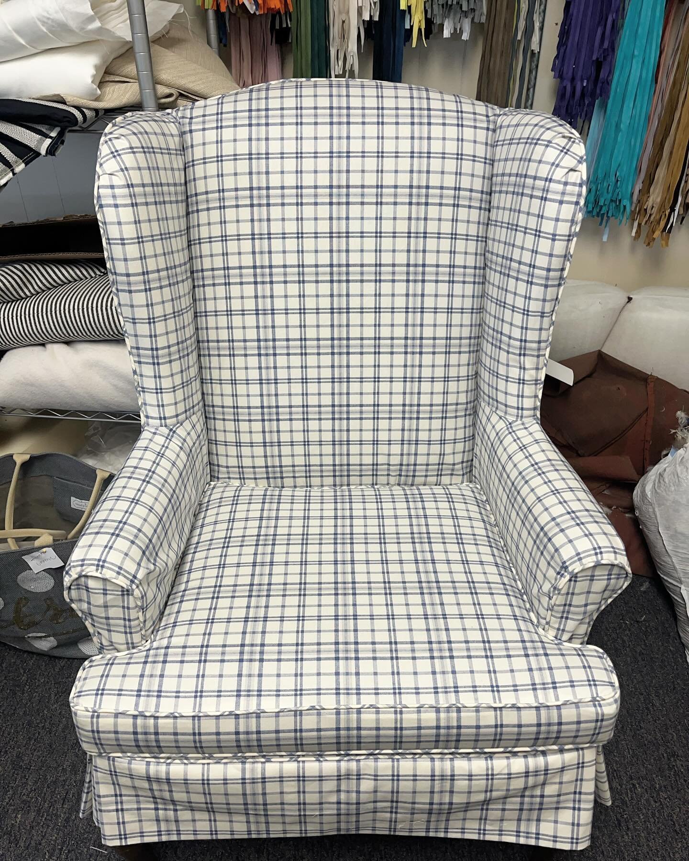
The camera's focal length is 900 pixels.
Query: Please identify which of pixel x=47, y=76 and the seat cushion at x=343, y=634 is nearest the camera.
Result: the seat cushion at x=343, y=634
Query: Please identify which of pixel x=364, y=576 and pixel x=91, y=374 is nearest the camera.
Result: pixel x=364, y=576
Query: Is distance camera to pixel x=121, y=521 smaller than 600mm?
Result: no
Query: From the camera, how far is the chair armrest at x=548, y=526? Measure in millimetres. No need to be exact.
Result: 1124mm
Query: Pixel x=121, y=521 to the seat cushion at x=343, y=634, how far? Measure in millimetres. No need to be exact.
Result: 305mm
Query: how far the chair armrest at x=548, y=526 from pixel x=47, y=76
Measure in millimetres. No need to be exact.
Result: 961mm
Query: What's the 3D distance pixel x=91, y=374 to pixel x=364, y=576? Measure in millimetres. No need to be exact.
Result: 634mm
